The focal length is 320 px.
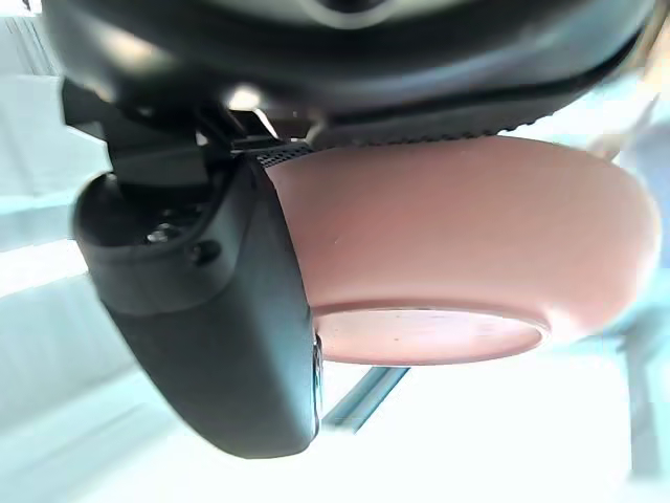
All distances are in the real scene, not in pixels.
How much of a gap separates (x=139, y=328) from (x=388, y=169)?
7.3cm

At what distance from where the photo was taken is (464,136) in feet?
0.250

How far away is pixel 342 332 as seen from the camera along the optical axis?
191 mm

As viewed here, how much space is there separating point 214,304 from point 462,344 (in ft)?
0.534

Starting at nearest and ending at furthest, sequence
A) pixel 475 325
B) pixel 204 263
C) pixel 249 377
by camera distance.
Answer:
1. pixel 204 263
2. pixel 249 377
3. pixel 475 325

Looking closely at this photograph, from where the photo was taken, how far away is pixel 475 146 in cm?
9.1

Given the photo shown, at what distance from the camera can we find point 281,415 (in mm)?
96

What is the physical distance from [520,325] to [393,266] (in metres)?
0.098

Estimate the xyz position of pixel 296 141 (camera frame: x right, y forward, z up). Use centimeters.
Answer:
(-1.0, 7.1, 2.5)

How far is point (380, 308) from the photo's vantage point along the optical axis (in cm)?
9.6

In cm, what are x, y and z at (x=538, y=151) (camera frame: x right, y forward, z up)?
(5.3, 8.6, 2.8)

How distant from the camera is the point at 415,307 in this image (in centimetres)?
9.7

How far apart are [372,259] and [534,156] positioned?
0.052 metres

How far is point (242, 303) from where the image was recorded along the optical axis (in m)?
0.065

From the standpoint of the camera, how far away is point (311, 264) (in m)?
0.094

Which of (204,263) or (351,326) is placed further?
(351,326)

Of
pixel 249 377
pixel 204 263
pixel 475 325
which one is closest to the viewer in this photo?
pixel 204 263

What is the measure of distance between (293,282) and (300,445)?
6.6cm

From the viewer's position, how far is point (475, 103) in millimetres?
62

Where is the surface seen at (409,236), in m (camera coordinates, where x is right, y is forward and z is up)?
(0.020, 0.092, 0.006)

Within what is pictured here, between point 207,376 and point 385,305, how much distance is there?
2.02 inches

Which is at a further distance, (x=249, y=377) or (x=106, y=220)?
(x=249, y=377)

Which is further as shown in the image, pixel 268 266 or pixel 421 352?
pixel 421 352
